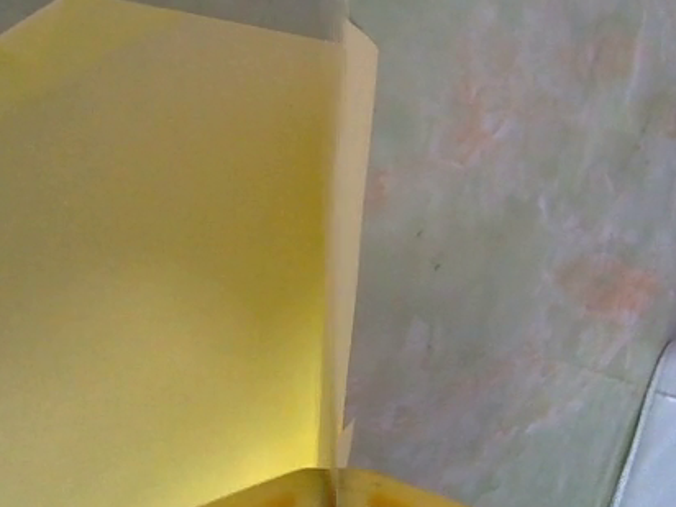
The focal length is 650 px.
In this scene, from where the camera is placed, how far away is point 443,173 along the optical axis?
199mm

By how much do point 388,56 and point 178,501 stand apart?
0.119 meters

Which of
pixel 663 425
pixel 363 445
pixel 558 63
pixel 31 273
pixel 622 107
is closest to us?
pixel 31 273

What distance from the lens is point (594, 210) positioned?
30.3cm

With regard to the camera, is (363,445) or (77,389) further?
(363,445)

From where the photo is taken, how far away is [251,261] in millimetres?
142

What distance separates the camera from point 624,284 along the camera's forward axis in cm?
35.9

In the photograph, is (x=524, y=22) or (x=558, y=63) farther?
(x=558, y=63)

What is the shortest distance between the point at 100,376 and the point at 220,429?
0.112 feet

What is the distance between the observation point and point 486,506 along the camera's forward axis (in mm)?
281

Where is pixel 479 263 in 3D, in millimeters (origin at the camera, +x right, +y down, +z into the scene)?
(50, 3, 229)

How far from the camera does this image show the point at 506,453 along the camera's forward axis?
0.286 meters

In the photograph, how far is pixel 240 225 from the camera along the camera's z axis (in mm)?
138

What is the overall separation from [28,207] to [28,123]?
14mm

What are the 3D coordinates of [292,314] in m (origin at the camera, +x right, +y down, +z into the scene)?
(-0.011, 0.015, 0.155)

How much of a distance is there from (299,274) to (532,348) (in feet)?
0.531

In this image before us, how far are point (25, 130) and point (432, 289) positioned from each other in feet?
0.449

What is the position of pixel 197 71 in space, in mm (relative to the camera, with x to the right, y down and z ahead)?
(-27, -35, 124)

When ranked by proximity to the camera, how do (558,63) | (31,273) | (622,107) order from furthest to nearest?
(622,107) > (558,63) > (31,273)

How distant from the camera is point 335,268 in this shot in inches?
6.50

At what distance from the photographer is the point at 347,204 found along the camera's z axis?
0.166 meters

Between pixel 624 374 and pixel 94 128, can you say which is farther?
pixel 624 374

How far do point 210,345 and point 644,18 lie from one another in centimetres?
26.5
